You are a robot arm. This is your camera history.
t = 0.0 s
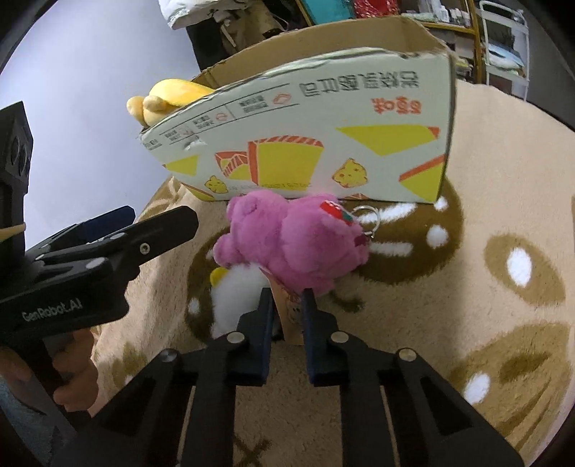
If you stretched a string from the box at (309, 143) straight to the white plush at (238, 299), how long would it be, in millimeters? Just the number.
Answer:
103
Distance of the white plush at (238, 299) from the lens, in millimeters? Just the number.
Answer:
130
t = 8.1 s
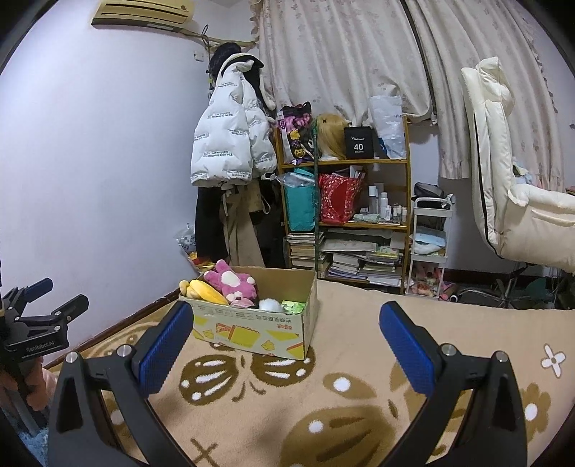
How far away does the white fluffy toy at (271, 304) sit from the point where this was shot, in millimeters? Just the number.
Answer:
355
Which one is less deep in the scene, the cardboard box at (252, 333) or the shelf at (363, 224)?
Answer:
cardboard box
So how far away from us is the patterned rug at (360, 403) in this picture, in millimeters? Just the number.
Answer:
252
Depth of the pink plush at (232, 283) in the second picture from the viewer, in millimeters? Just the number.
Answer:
455
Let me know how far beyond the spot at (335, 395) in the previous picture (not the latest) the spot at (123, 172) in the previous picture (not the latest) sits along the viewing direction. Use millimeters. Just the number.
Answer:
720
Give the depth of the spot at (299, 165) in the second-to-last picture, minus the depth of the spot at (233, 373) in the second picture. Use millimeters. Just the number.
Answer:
-185
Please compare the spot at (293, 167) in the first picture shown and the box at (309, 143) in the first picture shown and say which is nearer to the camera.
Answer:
box at (309, 143) in the first picture shown
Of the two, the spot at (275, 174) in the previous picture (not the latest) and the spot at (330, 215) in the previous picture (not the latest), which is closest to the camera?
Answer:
spot at (330, 215) in the previous picture (not the latest)
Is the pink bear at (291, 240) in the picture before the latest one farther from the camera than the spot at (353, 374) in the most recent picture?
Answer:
no
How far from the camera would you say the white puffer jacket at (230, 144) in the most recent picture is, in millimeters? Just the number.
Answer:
928
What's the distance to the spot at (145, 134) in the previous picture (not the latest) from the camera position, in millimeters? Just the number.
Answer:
145
